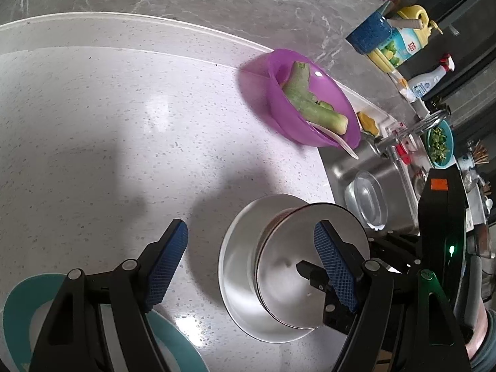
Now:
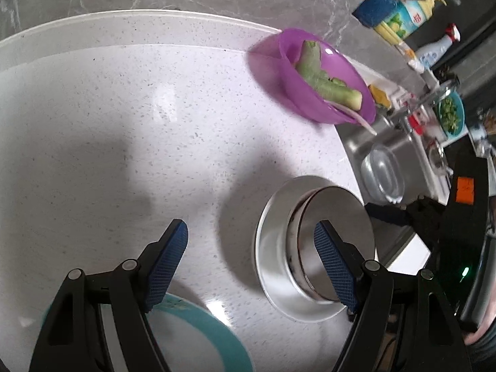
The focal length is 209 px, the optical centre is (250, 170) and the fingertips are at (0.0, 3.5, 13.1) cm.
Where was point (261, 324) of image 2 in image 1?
[224, 340]
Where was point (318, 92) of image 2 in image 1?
[303, 113]
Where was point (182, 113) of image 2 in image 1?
[165, 121]
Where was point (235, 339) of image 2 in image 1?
[196, 353]
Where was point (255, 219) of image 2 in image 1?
[225, 233]
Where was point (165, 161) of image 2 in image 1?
[142, 167]
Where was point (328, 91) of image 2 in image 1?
[314, 114]
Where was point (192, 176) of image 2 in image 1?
[167, 184]
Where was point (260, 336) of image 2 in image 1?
[222, 353]
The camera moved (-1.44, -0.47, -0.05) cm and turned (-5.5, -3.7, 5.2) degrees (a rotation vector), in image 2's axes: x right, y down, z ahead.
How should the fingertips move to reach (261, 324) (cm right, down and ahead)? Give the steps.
In image 1: (224, 340)
Lens distortion: too large to triangulate
Depth by eye ≈ 18.8 cm
Right of the camera ≈ 1.2 cm
Down from the camera ≈ 17.4 cm
Offset = (right, down, depth) − fingertips = (1.2, 17.4, 18.8) − (0.0, 3.5, 13.1) = (1.2, 13.9, 5.7) cm
Is that point where the fingertips would close? no
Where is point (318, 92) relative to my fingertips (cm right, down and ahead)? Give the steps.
In image 1: (303, 113)
Lens distortion: small
Corrected for the turn = (303, 113) rotated by (5.5, 3.7, -5.2) degrees = (313, 84)
Shift in y = 84 − 92 = -8 px, too small to triangulate
Depth by eye ≈ 28.6 cm
Right of the camera ≈ 10.2 cm
Down from the camera ≈ -11.8 cm
Offset = (right, down, depth) − fingertips = (10.2, -11.8, 28.6) − (0.0, 3.5, 13.1) = (10.2, -15.3, 15.5) cm
Is that point where the fingertips would close? no
